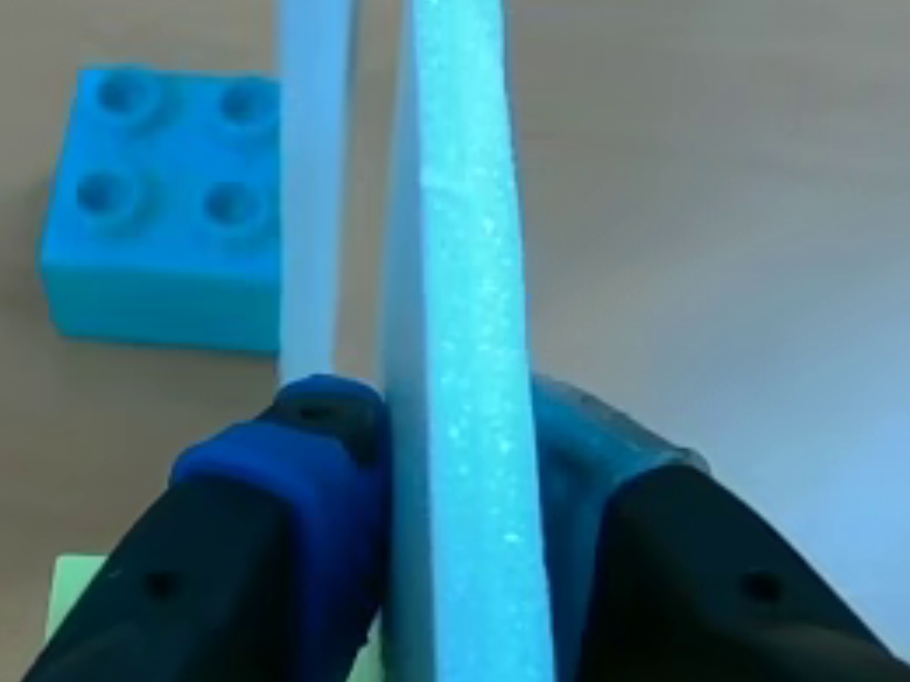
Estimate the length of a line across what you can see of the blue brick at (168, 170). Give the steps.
True span ≈ 3.5 cm
Endpoints: (154, 344), (177, 76)
Span in the image = sqrt((177 - 154)^2 + (344 - 76)^2) = 269 px
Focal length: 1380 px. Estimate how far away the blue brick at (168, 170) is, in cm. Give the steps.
Distance = focal length * true span / span in the image = 1380 * 3.5 / 269 = 18.0 cm
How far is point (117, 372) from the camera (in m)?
0.180
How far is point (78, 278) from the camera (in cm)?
16.8
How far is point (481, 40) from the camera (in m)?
0.108
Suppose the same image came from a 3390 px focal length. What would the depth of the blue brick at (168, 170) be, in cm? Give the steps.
Distance = focal length * true span / span in the image = 3390 * 3.5 / 269 = 44.1 cm
